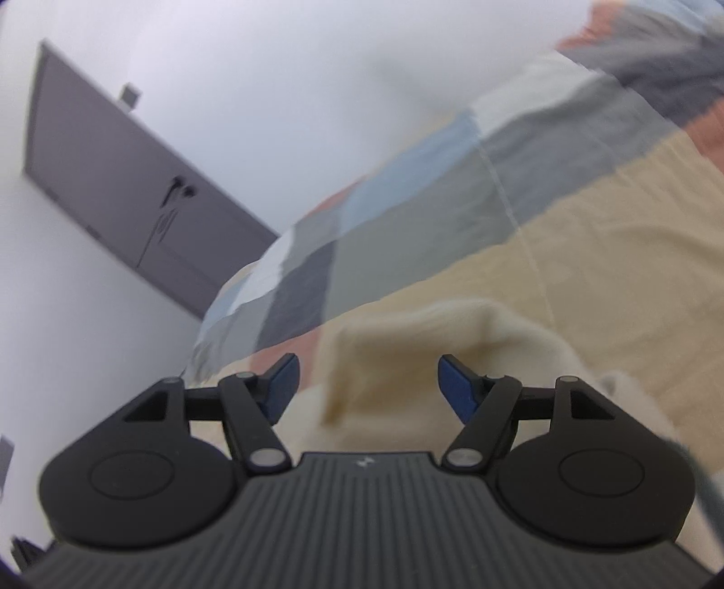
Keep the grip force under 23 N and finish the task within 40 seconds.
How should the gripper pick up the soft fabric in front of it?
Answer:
Pinch a raised fold gently
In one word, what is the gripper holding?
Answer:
Nothing
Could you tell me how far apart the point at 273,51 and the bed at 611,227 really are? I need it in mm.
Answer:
1077
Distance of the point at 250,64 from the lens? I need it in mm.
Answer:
896
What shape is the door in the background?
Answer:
The door is a rectangle.
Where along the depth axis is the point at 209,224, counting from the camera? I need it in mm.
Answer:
1431
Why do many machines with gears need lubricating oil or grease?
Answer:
It reduces friction and wear between the moving parts.
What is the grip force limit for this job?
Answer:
Under 23 N
